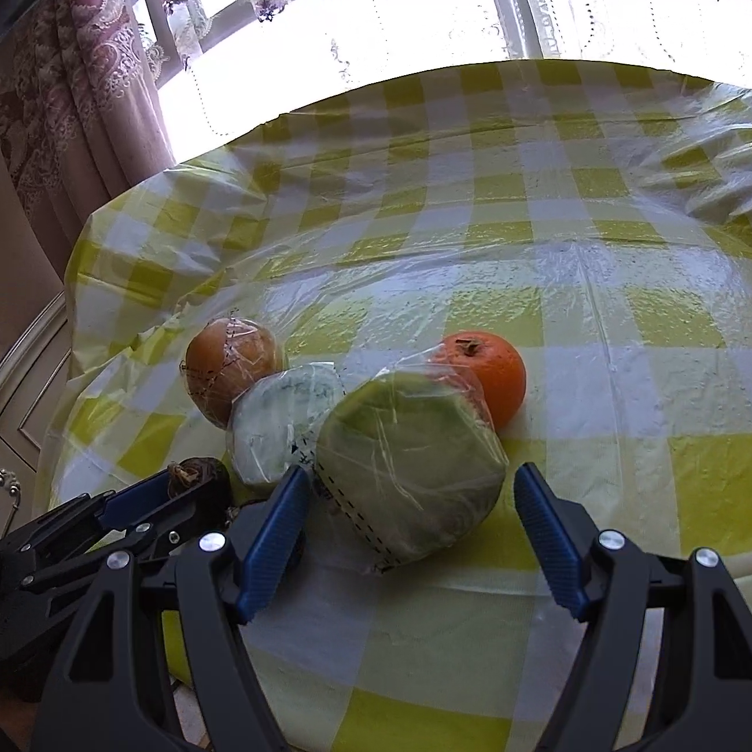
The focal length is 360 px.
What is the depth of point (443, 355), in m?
0.139
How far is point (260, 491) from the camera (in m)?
0.129
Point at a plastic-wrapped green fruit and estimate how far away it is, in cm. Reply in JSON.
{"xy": [409, 460], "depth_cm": 10.8}
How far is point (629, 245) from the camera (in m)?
0.224
